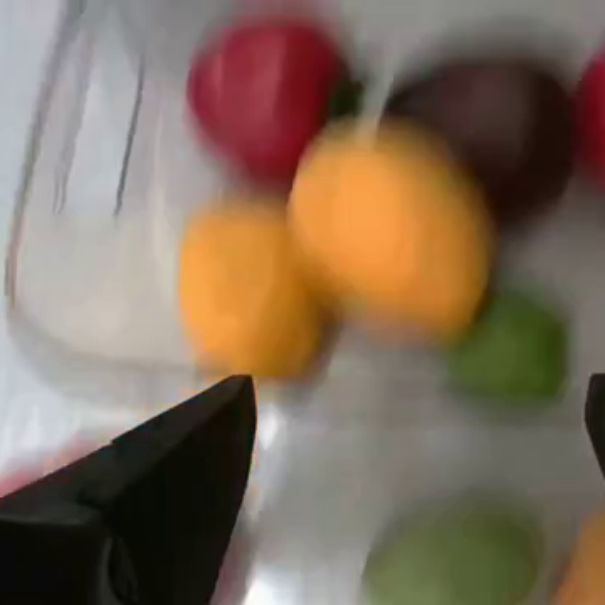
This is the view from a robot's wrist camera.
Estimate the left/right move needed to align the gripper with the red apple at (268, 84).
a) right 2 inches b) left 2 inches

b

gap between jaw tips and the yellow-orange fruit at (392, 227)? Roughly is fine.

3 inches.

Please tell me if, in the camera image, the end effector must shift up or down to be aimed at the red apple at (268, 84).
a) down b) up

b

